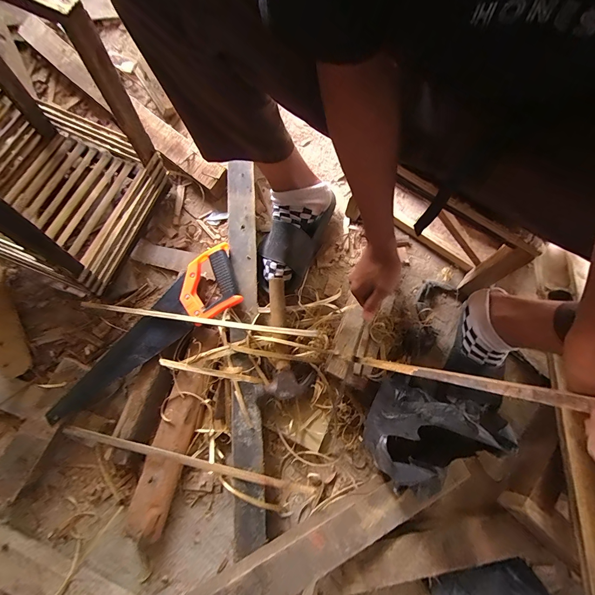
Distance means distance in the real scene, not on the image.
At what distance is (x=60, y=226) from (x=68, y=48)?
0.489 m

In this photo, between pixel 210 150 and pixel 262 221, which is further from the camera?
pixel 262 221

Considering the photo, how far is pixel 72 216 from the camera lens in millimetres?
650

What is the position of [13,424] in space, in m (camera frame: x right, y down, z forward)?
(-0.542, 0.241, 0.598)

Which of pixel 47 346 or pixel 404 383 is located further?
pixel 47 346

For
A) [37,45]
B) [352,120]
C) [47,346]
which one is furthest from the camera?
[37,45]

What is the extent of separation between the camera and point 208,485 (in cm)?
57.9

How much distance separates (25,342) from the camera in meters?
0.633

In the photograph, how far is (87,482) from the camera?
1.913 ft

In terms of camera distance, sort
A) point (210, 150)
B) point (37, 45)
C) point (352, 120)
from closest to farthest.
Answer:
point (352, 120)
point (210, 150)
point (37, 45)

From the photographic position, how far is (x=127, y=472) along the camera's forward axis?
0.587 metres

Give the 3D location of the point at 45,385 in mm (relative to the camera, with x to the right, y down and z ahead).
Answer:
(-466, 162, 579)

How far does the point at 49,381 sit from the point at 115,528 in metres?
0.289

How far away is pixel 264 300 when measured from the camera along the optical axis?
62.9 cm

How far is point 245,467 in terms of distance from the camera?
0.536 m

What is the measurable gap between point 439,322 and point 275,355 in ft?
1.176

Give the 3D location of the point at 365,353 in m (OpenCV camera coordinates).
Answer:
(0.123, 0.101, 0.565)

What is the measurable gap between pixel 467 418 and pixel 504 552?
0.277 meters

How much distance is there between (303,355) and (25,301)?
0.598m

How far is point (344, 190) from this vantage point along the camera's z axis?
743 mm

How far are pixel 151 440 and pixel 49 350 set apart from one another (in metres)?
0.287

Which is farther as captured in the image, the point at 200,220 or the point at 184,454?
the point at 200,220

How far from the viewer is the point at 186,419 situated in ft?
1.885
